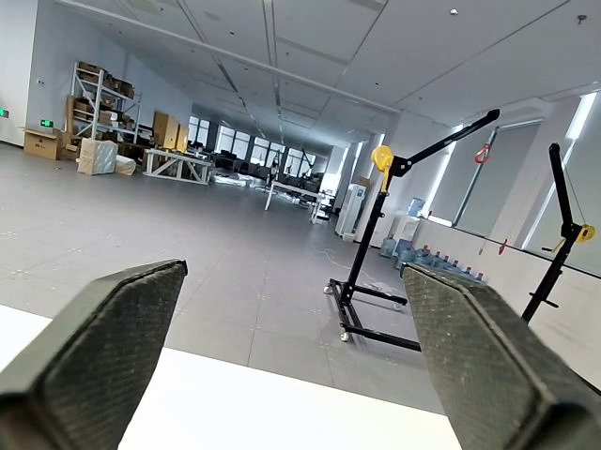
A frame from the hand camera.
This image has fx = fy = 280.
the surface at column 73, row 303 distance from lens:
65 mm
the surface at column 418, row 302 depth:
90 mm
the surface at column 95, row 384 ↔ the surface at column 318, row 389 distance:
423 mm
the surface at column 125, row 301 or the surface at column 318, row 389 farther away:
The surface at column 318, row 389
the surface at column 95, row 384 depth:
61 mm
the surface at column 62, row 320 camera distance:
60 mm
